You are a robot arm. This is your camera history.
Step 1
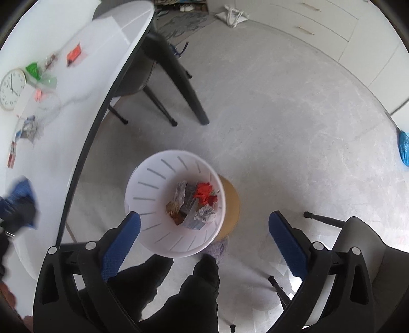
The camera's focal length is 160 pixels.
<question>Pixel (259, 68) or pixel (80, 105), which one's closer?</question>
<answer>pixel (80, 105)</answer>
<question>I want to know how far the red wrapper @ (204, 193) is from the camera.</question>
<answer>approximately 18.9 in</answer>
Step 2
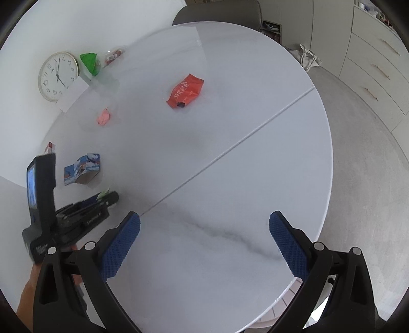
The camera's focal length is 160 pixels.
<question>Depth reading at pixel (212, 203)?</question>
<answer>approximately 7.8 in</answer>
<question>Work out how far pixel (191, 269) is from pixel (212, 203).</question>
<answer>approximately 3.6 in</answer>
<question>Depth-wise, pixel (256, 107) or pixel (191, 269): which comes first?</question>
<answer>pixel (191, 269)</answer>
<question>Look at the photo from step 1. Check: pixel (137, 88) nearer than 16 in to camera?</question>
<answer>no</answer>
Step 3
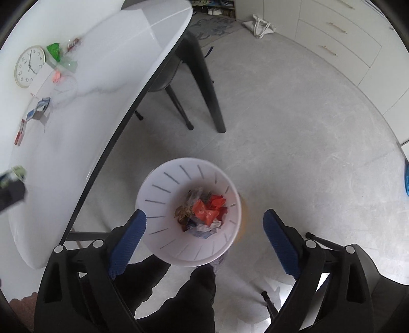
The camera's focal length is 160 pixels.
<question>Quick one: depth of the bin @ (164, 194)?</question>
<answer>approximately 17.8 in</answer>
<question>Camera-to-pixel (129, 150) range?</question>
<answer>approximately 40.7 in</answer>
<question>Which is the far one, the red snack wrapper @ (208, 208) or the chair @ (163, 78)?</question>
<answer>the chair</answer>
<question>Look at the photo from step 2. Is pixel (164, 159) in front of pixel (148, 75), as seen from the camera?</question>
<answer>yes</answer>
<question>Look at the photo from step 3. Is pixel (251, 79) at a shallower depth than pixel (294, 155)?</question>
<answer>no</answer>
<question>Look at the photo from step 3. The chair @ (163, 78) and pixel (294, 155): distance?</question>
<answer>approximately 31.9 in</answer>
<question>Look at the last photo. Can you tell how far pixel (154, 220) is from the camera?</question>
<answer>approximately 16.1 in</answer>
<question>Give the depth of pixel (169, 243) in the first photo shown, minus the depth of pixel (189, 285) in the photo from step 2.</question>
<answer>8.6 in</answer>
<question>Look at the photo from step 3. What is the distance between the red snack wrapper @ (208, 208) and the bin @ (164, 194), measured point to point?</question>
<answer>approximately 5.6 in</answer>
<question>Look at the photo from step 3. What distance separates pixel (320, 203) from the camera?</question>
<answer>approximately 28.6 in</answer>
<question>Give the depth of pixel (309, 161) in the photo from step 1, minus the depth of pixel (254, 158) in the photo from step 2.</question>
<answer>22.8 in</answer>
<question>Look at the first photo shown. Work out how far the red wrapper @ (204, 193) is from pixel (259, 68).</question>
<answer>approximately 41.3 in</answer>
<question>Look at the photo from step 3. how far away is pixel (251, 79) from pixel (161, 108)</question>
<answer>approximately 28.1 in</answer>
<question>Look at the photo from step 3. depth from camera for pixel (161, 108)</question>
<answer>approximately 42.3 in</answer>
